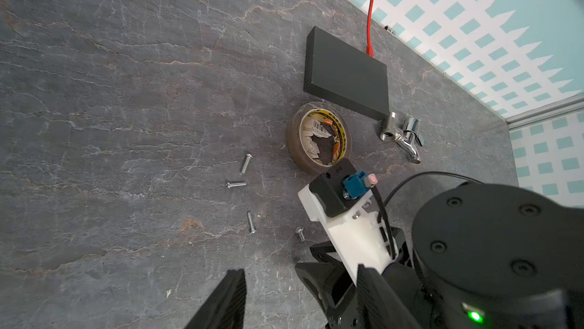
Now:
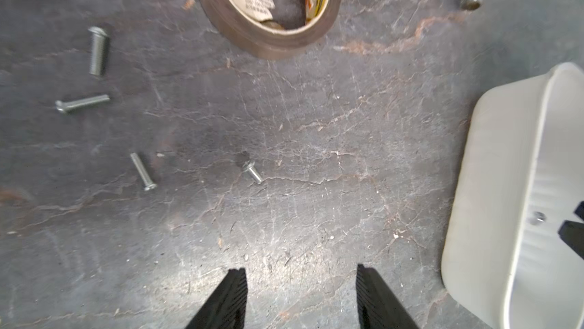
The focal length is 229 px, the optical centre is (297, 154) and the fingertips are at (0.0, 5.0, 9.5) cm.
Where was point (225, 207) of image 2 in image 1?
[283, 252]
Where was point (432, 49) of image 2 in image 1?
[396, 181]
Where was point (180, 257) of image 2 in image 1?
[257, 278]
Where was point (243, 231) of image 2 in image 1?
[290, 270]
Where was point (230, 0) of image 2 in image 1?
[303, 148]
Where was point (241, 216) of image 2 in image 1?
[290, 260]
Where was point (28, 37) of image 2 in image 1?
[222, 154]
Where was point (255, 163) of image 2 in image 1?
[302, 229]
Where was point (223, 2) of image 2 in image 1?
[301, 150]
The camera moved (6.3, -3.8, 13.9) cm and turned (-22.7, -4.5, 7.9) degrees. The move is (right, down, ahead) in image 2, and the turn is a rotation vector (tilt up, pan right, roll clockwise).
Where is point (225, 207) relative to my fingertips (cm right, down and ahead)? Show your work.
Same point in image 1: (283, 252)
Lens distortion: small
Corrected for the turn = (283, 252) rotated by (22.7, 4.5, -7.9) degrees = (308, 156)
Parallax in x = 308 - 225 = 83 px
Pixels from centre = 308 - 297 = 11 px
Depth = (focal length × move right - pixels from centre × move ahead) / parallax = (229 × 6.3 - 11 × 13.9) / 83 = (1442.7 - 152.9) / 83 = 1289.8 / 83 = 15.5 cm
Right of the camera ≈ -4.9 cm
Down from the camera ≈ 3.4 cm
From the fingertips = (right, down, depth) - fingertips = (-4.9, 3.4, 15.5) - (0.0, 5.0, 9.5) = (-4.9, -1.6, 6.0) cm
Would closing now pinch that exact spot? no
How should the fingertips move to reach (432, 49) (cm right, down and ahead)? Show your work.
Same point in image 1: (396, 181)
Lens distortion: small, but non-square pixels can throw off triangulation
Estimated depth ≈ 22.4 cm
Right of the camera ≈ 13.2 cm
Down from the camera ≈ -9.6 cm
From the fingertips = (right, down, depth) - fingertips = (13.2, -9.6, 22.4) - (0.0, 5.0, 9.5) = (13.2, -14.6, 12.9) cm
Would closing now pinch that exact spot? no
